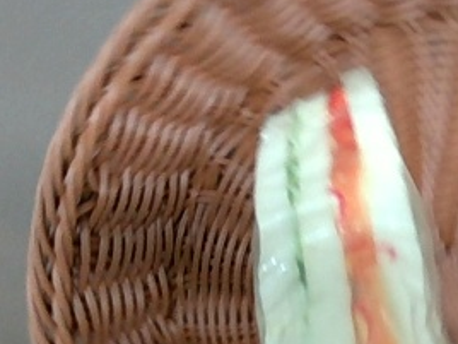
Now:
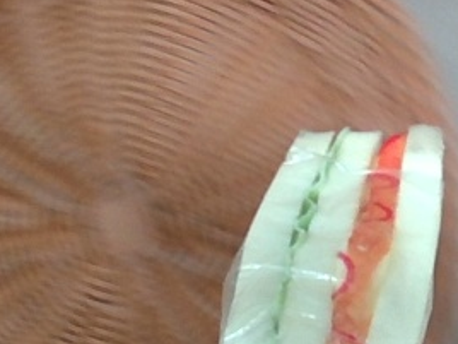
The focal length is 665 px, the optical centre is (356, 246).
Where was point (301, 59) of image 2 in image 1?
out of view
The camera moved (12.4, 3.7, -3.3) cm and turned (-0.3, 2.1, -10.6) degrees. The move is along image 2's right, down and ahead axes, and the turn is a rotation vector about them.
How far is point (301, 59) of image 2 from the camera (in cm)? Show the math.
Match in image 1: out of view, so can't triangulate
Depth by eye: about 28.8 cm
